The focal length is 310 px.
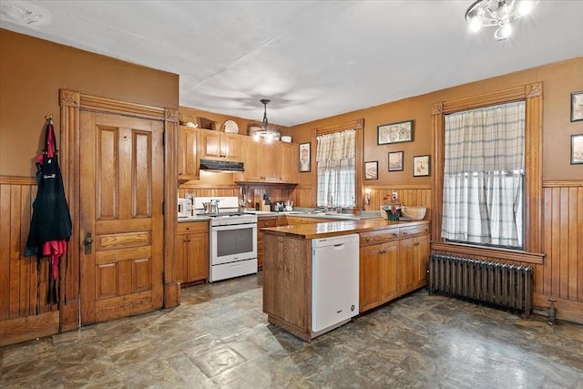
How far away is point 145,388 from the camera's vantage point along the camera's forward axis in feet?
6.91

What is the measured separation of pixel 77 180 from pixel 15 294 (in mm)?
1116

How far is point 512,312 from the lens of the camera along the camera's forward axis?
138 inches

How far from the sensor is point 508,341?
2.80 meters

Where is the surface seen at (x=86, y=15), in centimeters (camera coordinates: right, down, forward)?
(-163, -142, 248)

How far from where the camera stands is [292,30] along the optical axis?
2719mm

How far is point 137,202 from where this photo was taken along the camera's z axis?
3422 mm

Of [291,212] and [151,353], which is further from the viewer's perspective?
[291,212]

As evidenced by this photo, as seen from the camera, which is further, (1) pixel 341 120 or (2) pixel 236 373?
(1) pixel 341 120

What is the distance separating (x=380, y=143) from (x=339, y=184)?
109cm

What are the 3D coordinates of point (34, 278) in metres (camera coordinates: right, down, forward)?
(-2.35, 0.76, 2.85)

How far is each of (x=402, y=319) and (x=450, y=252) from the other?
1403 millimetres

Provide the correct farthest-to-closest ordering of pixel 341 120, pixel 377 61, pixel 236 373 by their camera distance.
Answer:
pixel 341 120 → pixel 377 61 → pixel 236 373

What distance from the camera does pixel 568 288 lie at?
130 inches

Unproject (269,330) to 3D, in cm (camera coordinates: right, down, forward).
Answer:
(-21, 130, 300)

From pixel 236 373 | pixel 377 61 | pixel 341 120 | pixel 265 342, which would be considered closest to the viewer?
pixel 236 373

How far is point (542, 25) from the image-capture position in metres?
2.65

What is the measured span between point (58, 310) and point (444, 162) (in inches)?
186

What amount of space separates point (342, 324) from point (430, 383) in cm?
105

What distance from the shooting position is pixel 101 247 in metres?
3.20

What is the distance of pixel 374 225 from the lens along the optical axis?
354cm

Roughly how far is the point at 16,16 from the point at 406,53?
343cm

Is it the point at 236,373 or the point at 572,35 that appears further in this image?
the point at 572,35
